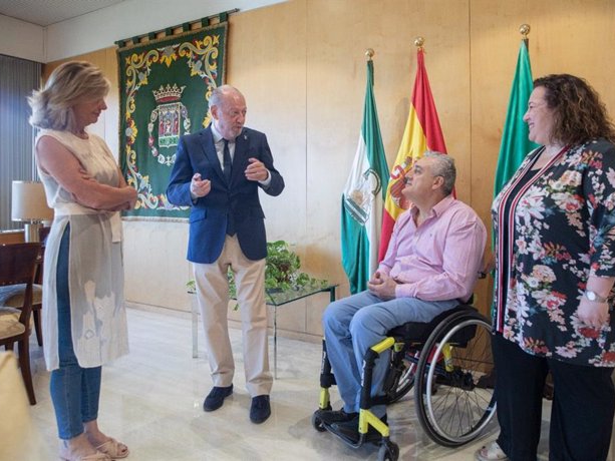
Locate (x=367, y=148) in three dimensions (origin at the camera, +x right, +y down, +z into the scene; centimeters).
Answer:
(35, -48, 291)

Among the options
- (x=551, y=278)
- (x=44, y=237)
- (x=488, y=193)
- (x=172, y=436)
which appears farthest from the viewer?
(x=44, y=237)

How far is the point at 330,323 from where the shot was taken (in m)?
2.04

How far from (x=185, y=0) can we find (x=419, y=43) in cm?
216

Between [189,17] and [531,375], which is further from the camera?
[189,17]

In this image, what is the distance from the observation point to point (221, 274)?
7.69 ft

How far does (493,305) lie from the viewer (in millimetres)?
1841

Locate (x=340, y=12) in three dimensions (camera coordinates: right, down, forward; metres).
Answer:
(0.22, -1.41, 3.24)

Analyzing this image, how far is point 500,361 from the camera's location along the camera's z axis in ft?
5.98

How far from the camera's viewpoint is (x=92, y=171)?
174 cm

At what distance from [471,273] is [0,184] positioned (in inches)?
178

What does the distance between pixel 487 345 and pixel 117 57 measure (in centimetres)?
382

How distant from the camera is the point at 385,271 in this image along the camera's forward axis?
231cm

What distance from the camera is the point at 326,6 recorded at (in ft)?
10.8

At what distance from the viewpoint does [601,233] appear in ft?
4.75

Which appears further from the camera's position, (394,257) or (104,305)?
(394,257)

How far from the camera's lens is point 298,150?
11.4 feet

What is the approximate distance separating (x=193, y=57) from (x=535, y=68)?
2.55 meters

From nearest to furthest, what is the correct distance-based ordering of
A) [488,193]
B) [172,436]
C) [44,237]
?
[172,436]
[488,193]
[44,237]

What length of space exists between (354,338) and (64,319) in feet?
3.37

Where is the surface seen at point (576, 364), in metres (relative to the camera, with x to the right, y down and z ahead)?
(0.84, 0.42, 1.55)

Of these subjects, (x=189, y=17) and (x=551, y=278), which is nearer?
(x=551, y=278)

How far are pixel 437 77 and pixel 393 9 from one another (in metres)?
0.53
